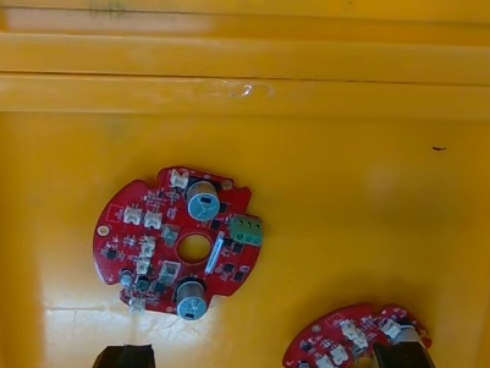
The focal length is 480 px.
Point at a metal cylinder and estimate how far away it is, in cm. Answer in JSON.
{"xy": [190, 300], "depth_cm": 26.2}
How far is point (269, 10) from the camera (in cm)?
24.1
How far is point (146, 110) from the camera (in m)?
0.187
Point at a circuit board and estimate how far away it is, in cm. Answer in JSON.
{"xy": [141, 237], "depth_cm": 25.8}
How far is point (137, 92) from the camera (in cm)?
18.5
